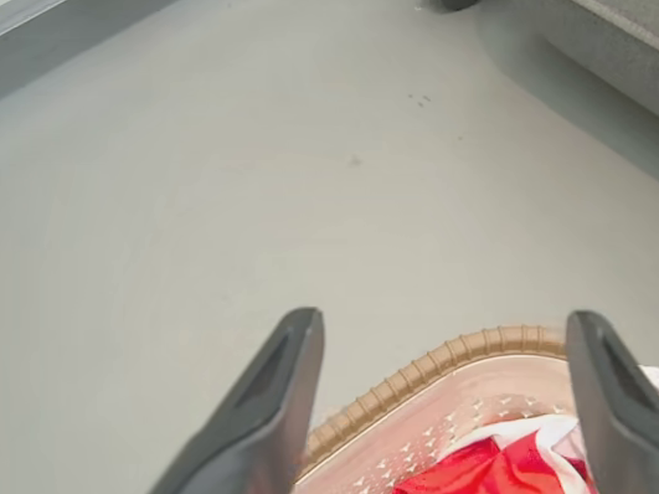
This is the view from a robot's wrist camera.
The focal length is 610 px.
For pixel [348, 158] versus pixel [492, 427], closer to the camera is pixel [492, 427].
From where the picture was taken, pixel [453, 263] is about 16 inches away.
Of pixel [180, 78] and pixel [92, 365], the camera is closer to pixel [92, 365].
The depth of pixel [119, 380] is 16 inches.
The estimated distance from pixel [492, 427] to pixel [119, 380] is 10 inches.
